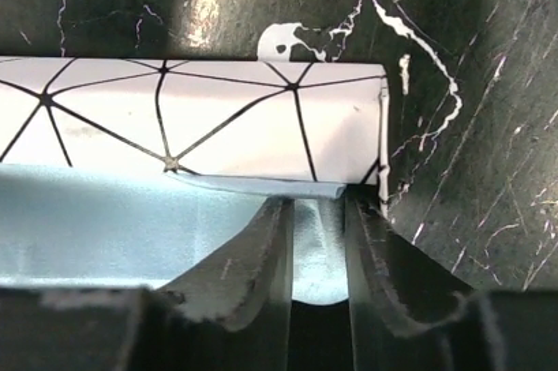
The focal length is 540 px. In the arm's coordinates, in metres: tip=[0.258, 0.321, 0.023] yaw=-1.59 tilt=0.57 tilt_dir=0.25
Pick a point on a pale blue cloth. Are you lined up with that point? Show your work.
Pale blue cloth: at (30, 225)
Where the gripper would land: (319, 202)
Offset right in the picture ≈ -0.085 m
Offset up in the picture ≈ -0.010 m
Picture right, in the arm's axes = (cos(yaw), sin(yaw)) = (cos(-1.59), sin(-1.59)) = (-0.019, -1.000)
Picture up, in the arm's axes = (-sin(yaw), cos(yaw)) = (1.000, -0.019)
Move = offset right * picture right + offset up * picture up = -0.085 * (-0.019, -1.000) + (-0.010) * (1.000, -0.019) = (-0.008, 0.085) m
Target = tip + move = (0.258, 0.321) + (-0.008, 0.085) = (0.250, 0.406) m
Distance to move = sqrt((-0.008)^2 + 0.085^2) = 0.085 m
Lined up (within 0.02 m)? 0.085 >= 0.02, so no
